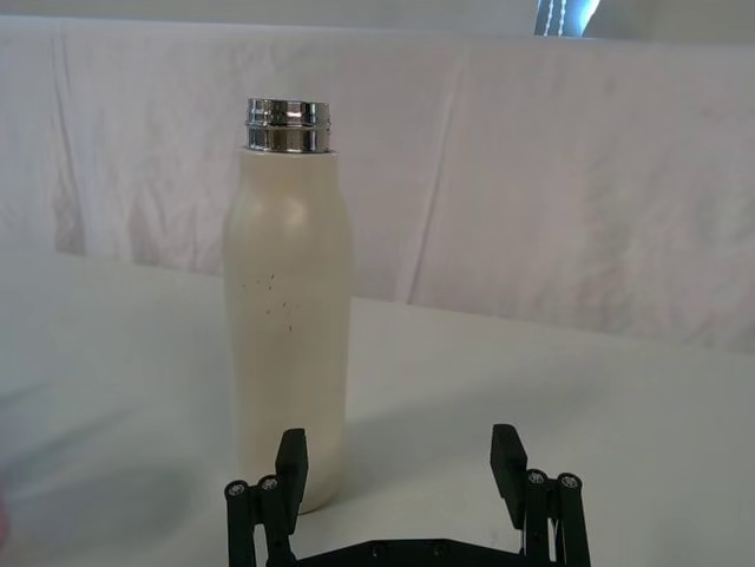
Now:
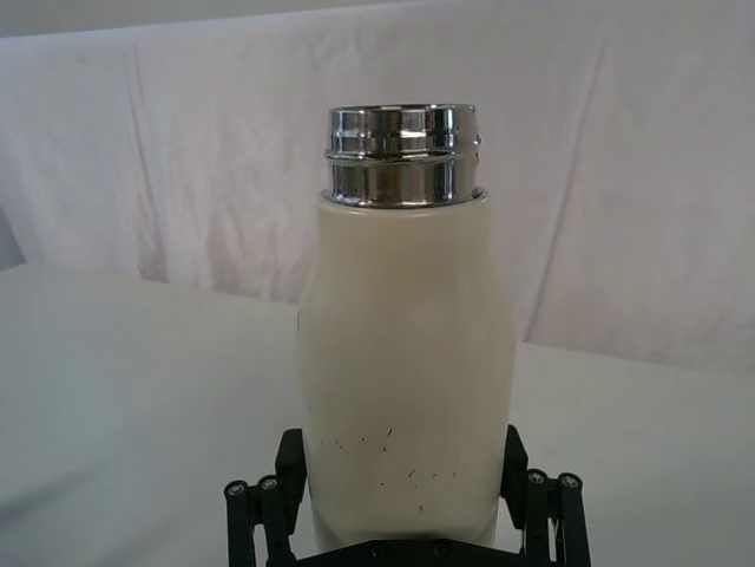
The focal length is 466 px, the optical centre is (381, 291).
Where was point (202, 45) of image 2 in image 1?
[131, 43]
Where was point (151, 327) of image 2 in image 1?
[77, 291]
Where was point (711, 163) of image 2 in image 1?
[534, 168]
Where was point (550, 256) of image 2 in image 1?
[424, 237]
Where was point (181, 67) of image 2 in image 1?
[109, 60]
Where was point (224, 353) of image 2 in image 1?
[149, 310]
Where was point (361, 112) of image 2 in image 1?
[266, 101]
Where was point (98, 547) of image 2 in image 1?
[52, 432]
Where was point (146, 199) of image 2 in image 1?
[68, 179]
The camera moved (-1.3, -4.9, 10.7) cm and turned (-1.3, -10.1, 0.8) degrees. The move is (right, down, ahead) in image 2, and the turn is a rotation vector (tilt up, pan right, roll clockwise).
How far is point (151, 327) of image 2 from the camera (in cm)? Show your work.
In image 1: (77, 291)
Lens distortion: small
With the camera's turn undone = (77, 291) rotated by (1.3, 10.1, -0.8) degrees = (183, 284)
Disparity in y = 284 - 327 = -43 px
Pixels from centre = 284 - 291 = -7 px
Depth = (focal length * move down - pixels from centre * move ahead) / disparity = (466 * (-4.9) - (-7) * 10.7) / (-43) = (-2283.4 - (-74.9)) / (-43) = -2208.5 / (-43) = 51.4 cm
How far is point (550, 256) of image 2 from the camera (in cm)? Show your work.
In image 1: (424, 237)
Lens distortion: small
With the camera's turn undone = (424, 237) rotated by (1.3, 10.1, -0.8) degrees = (508, 223)
Disparity in x = 508 - 550 = -42 px
Pixels from centre = 508 - 381 = 127 px
Depth = (focal length * move right - pixels from centre * move ahead) / disparity = (466 * (-1.3) - 127 * 10.7) / (-42) = (-605.8 - 1358.9) / (-42) = -1964.7 / (-42) = 46.8 cm
